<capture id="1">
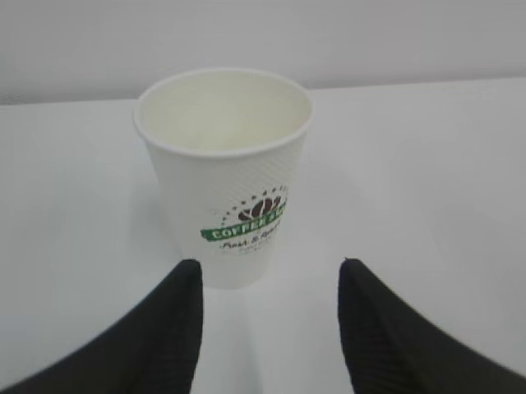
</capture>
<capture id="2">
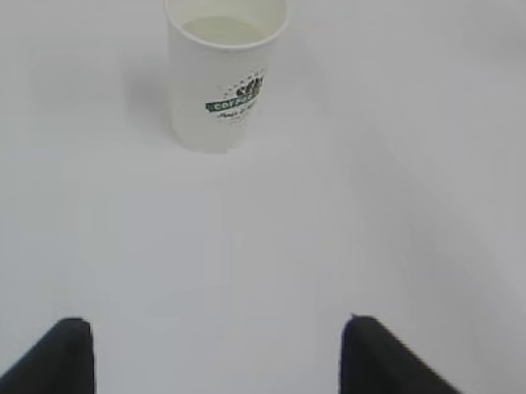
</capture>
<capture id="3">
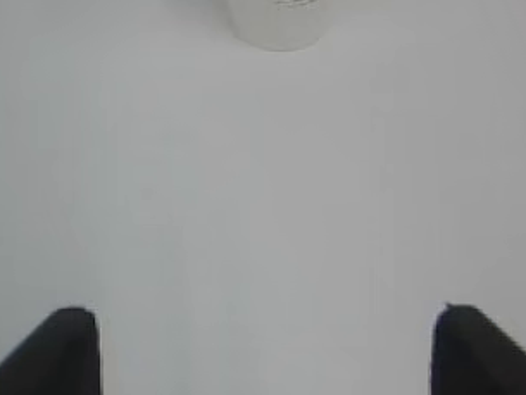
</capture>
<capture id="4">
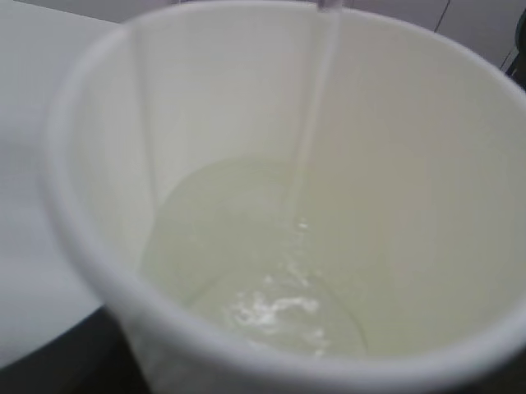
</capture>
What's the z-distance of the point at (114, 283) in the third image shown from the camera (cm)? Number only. 39.9
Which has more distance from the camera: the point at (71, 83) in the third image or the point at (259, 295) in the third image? point at (71, 83) in the third image
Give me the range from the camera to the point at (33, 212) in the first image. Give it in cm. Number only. 30.6
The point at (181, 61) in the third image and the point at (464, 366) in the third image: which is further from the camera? point at (181, 61) in the third image
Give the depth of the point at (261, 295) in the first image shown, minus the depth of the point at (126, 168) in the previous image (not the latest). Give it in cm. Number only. -18.0
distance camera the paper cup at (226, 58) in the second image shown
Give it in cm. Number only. 41.9
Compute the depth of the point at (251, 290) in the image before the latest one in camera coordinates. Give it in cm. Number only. 39.7
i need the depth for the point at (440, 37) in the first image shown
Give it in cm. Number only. 50.2
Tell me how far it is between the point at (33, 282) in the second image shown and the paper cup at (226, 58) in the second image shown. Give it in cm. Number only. 19.1
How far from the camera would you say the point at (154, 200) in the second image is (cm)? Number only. 47.2
